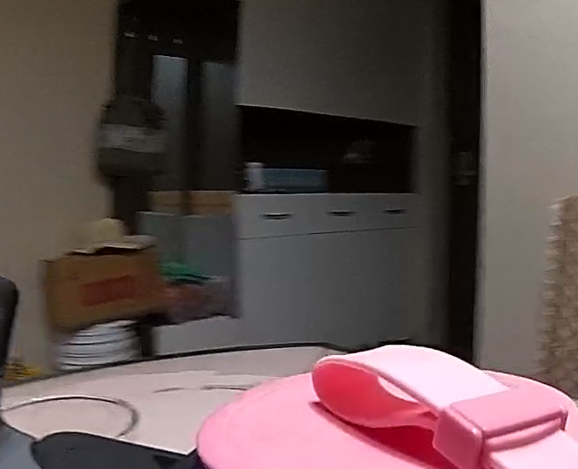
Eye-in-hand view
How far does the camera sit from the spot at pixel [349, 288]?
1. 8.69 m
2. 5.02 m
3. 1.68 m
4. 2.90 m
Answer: 4
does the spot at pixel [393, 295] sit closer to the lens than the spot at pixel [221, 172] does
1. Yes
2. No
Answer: 2
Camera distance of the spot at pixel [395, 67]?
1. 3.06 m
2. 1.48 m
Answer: 1
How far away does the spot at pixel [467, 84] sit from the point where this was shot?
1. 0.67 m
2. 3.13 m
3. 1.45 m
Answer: 2
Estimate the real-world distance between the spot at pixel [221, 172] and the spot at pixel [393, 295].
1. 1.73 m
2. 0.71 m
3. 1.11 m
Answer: 3
